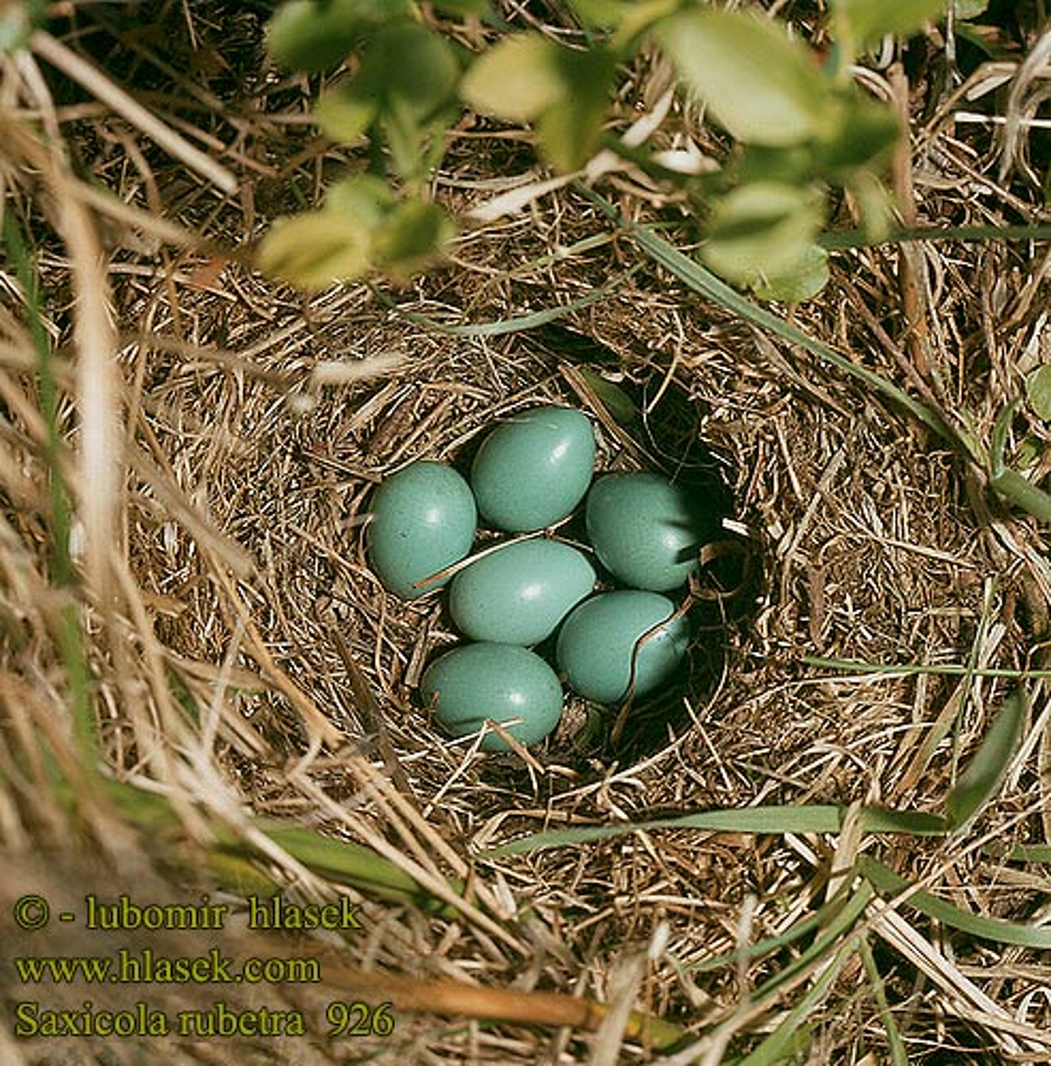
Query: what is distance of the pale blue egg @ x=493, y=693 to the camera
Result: It's about 29.5 centimeters away.
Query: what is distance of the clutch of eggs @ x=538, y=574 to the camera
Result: It's about 30.6 centimeters away.
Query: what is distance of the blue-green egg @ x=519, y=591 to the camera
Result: It's about 30.4 centimeters away.
